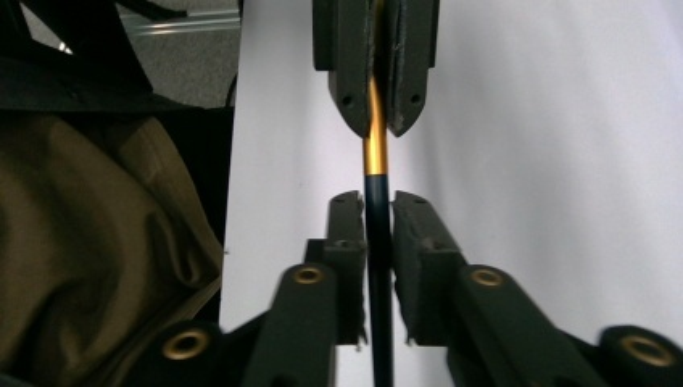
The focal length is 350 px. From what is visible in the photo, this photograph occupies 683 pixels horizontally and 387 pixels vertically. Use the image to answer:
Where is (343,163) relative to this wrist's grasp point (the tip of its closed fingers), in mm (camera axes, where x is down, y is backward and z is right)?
(-25, -103, -7)

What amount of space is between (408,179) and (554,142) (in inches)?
3.62

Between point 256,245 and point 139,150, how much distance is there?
0.210 metres

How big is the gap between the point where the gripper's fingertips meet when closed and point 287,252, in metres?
0.098

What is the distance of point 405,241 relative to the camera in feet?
0.250

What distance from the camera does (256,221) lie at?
0.676 feet

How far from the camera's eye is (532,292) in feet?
0.592

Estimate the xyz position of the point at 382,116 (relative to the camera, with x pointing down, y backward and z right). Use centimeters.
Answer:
(-2.0, -9.1, 1.1)

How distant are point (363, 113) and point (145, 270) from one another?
265 mm

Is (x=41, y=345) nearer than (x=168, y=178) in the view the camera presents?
Yes

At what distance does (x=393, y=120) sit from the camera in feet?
0.295

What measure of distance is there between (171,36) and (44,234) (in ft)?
3.459

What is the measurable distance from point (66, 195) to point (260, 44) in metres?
0.194

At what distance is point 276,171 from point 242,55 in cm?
9.8

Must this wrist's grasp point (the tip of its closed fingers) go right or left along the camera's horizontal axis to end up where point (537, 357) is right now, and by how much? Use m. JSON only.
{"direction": "right", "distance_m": 0.017}

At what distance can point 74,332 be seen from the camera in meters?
0.249

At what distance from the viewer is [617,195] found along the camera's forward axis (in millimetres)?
196

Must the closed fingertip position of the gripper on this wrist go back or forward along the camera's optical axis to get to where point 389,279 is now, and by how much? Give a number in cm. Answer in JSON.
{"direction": "back", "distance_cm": 2.2}

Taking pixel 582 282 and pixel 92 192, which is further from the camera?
pixel 92 192

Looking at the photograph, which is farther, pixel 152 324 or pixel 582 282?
pixel 152 324

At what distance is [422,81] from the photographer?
9.7 centimetres

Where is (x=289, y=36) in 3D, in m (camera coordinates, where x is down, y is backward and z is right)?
(-0.115, -0.256, -0.038)

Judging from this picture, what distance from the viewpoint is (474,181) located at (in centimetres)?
20.5

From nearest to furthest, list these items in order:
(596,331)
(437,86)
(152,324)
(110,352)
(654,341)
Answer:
(654,341) → (596,331) → (437,86) → (110,352) → (152,324)

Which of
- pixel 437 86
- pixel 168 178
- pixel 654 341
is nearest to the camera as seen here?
pixel 654 341

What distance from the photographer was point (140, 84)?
439 millimetres

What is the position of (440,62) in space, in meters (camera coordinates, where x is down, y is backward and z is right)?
(-0.090, -0.238, 0.068)
